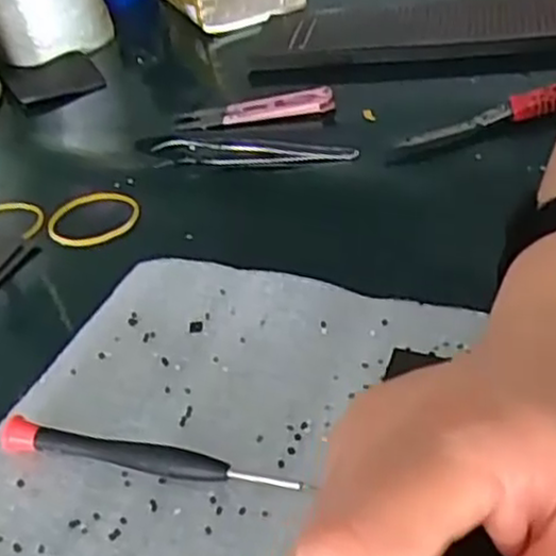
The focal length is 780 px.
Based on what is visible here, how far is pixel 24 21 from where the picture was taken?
1.929 ft

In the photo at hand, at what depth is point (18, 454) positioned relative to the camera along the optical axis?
0.292m

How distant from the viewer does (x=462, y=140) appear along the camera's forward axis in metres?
0.418

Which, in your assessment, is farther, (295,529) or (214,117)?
(214,117)

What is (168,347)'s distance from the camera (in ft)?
1.078

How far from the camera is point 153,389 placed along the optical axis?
31.2 cm

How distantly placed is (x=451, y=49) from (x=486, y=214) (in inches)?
5.96

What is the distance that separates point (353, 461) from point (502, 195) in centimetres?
25.5

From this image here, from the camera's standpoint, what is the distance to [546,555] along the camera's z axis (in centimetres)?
17.4

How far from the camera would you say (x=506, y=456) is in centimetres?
17.1

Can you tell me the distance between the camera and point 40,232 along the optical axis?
41.6 cm

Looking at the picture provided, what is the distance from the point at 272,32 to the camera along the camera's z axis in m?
0.611

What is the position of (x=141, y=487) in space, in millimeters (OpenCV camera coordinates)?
(-46, 71, 278)

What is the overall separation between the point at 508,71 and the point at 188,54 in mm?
327

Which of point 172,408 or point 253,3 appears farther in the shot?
point 253,3

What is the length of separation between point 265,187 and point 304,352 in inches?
5.97

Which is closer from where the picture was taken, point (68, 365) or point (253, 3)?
point (68, 365)

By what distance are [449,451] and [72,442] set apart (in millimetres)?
164

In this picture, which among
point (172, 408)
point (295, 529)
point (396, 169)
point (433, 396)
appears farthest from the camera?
point (396, 169)

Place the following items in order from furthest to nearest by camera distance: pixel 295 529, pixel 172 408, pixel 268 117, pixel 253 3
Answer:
1. pixel 253 3
2. pixel 268 117
3. pixel 172 408
4. pixel 295 529

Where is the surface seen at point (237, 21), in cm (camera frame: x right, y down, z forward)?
(-3.2, -20.1, 60.1)

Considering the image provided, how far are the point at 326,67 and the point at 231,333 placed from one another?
10.31 inches

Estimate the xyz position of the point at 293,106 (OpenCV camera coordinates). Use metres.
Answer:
(0.010, -0.106, 0.477)
